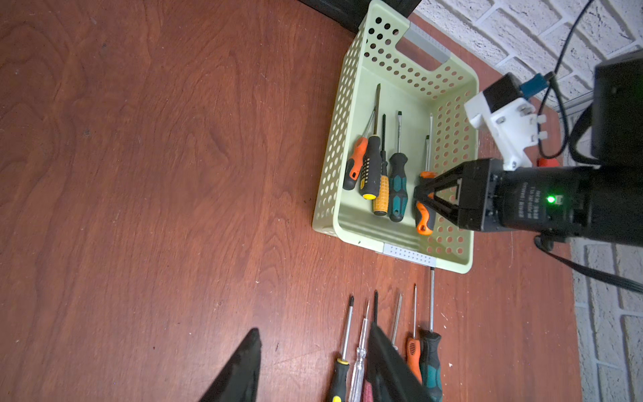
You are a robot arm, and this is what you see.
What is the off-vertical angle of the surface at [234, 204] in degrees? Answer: 90
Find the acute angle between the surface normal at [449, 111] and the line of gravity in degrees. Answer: 82
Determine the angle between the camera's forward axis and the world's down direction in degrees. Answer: 25
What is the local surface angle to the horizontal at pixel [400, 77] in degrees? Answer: 82
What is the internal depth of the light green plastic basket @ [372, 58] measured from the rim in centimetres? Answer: 8.1
